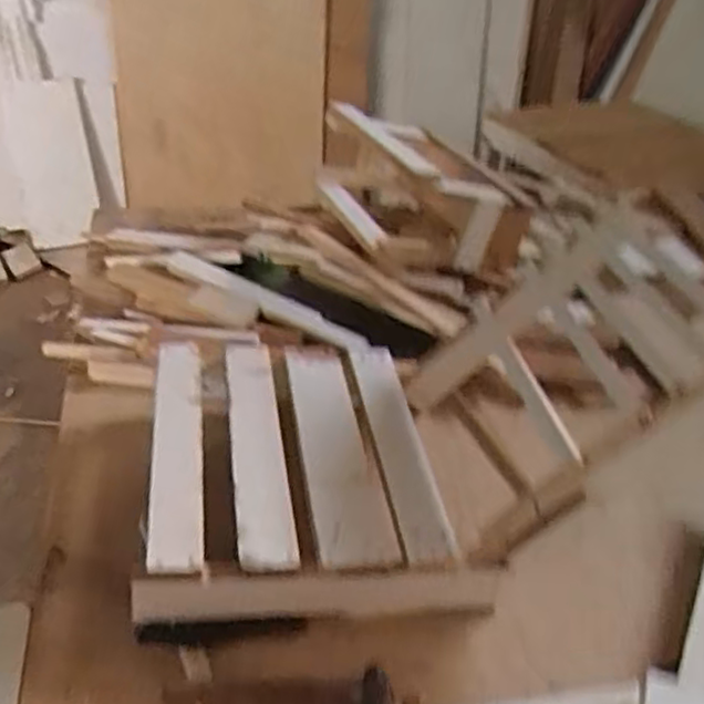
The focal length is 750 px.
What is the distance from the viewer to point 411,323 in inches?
41.78

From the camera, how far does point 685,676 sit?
61.3 centimetres

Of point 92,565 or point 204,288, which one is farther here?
point 204,288

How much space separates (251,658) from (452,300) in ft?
2.06

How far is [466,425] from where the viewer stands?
0.93 meters

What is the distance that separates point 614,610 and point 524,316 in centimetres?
32.7

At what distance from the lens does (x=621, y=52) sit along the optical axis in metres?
2.54

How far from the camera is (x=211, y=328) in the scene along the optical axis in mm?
1023

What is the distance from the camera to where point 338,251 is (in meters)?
1.15

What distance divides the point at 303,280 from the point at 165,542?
0.59 m

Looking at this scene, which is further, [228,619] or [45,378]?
[45,378]

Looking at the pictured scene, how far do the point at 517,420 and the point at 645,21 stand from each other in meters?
1.99

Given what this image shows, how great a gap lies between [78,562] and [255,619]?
0.20 meters

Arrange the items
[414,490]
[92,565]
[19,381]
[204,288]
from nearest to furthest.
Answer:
[92,565]
[414,490]
[204,288]
[19,381]

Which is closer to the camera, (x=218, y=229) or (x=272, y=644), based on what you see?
(x=272, y=644)

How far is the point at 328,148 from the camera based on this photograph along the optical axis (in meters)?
1.30

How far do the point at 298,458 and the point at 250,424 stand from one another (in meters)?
0.06

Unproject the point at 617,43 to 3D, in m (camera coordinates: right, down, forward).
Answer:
(0.877, -1.020, 2.492)

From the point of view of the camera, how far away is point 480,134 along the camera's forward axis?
2.47 meters

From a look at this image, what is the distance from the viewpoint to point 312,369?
87.1 cm

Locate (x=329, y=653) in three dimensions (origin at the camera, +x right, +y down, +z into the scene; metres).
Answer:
(-0.020, 0.267, 0.666)

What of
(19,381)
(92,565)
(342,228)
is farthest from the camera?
(19,381)

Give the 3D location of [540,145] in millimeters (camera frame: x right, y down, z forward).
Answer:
(591, -646, 2358)
